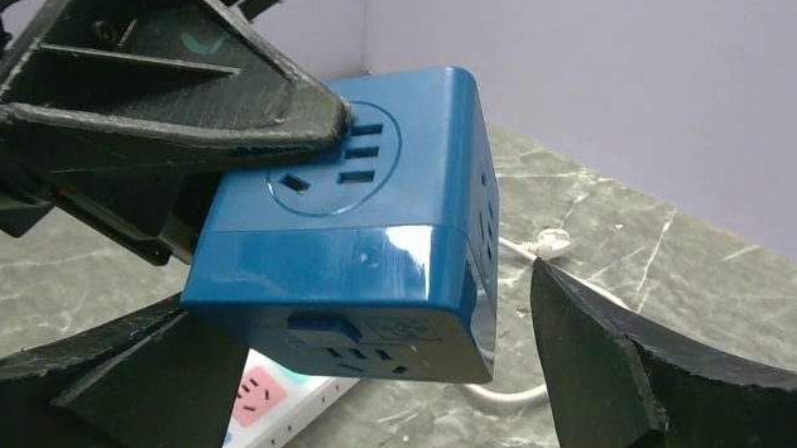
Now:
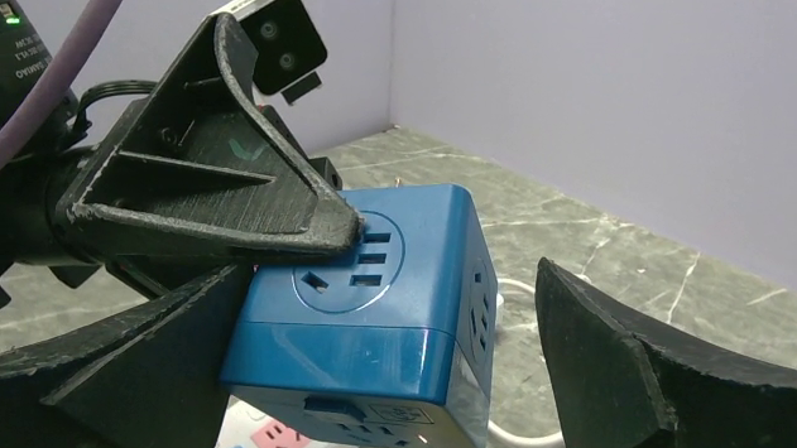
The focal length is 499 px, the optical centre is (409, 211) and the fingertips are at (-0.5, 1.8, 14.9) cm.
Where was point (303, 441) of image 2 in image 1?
[273, 399]
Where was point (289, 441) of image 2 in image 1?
[258, 400]
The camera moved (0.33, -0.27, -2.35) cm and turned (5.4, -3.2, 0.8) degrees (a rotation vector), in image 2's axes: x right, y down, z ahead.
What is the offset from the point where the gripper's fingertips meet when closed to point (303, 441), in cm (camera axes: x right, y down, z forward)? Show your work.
Match in image 1: (273, 399)
Lens distortion: small
With the camera's turn undone = (273, 399) rotated by (-5.4, 3.2, -0.8) degrees = (301, 454)
Parallax in y = 454 - 441 = 13 px
Pixels from centre = 454 - 211 = 243 px
Depth = (focal length × move down - pixels from centre × move ahead) / parallax = (499 × (-0.27) - 243 × (-2.35)) / 13 = (-134.73 - (-571.05)) / 13 = 436.32 / 13 = 33.6 cm
Right of the camera = (x - centre x) × depth / focal length = (303 - 409) × 33.6 / 499 = -7.1 cm
Down from the camera = (y - centre y) × depth / focal length = (441 - 211) × 33.6 / 499 = 15.5 cm
From the fingertips = (right, down, depth) - fingertips = (-7.1, 15.5, 33.6) - (-0.5, 1.8, 14.9) = (-6.6, 13.7, 18.7) cm
Between the fingers? no
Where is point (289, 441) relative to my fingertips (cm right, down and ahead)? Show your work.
Match in image 1: (258, 400)
Lens distortion: small
With the camera's turn undone = (258, 400) rotated by (-5.4, 3.2, -0.8) degrees = (285, 454)
Parallax in y = 454 - 441 = 13 px
Pixels from centre = 454 - 211 = 243 px
Depth = (focal length × move down - pixels from centre × move ahead) / parallax = (499 × (-0.27) - 243 × (-2.35)) / 13 = (-134.73 - (-571.05)) / 13 = 436.32 / 13 = 33.6 cm
Right of the camera = (x - centre x) × depth / focal length = (289 - 409) × 33.6 / 499 = -8.1 cm
Down from the camera = (y - centre y) × depth / focal length = (441 - 211) × 33.6 / 499 = 15.5 cm
From the fingertips = (right, down, depth) - fingertips = (-8.1, 15.5, 33.6) - (-0.5, 1.8, 14.9) = (-7.6, 13.7, 18.7) cm
Between the fingers? no
